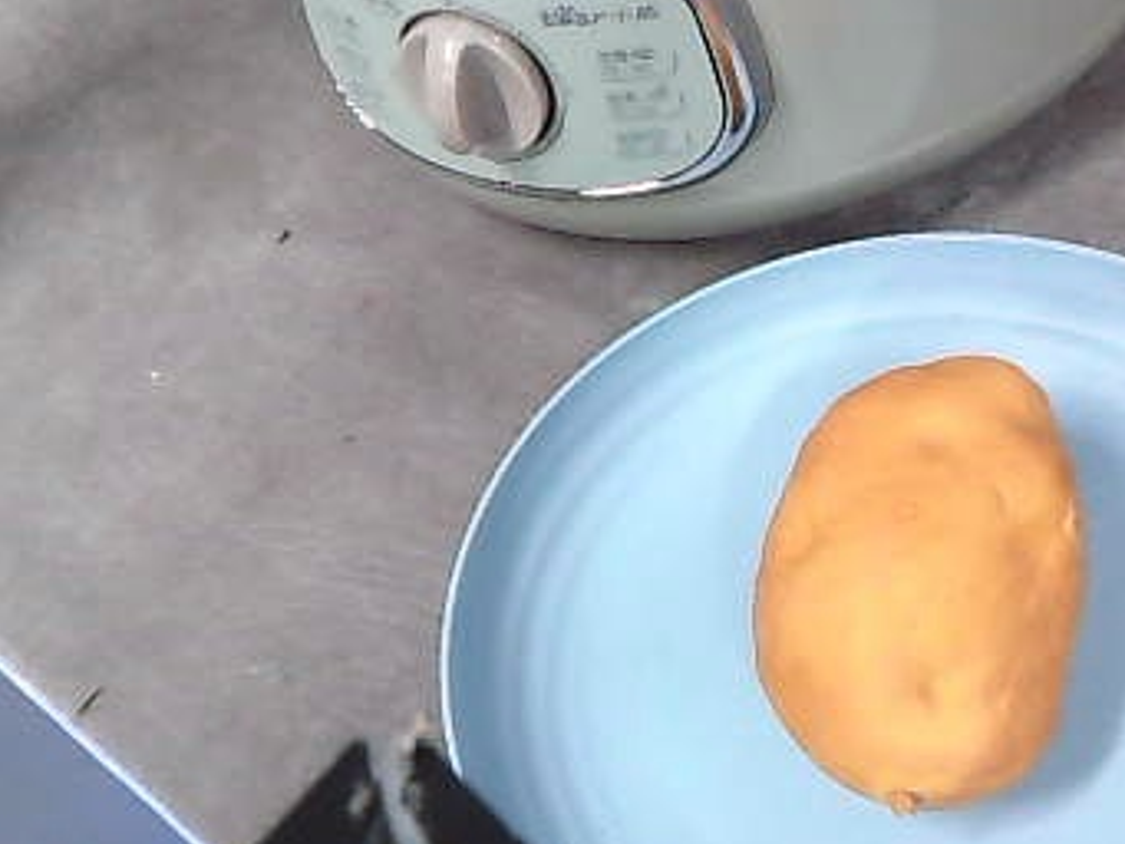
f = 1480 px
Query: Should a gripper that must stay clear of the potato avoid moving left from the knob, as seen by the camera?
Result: no
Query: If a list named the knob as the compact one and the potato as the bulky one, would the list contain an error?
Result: no
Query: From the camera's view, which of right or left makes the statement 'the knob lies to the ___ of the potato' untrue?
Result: right
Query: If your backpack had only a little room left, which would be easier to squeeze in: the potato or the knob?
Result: the knob
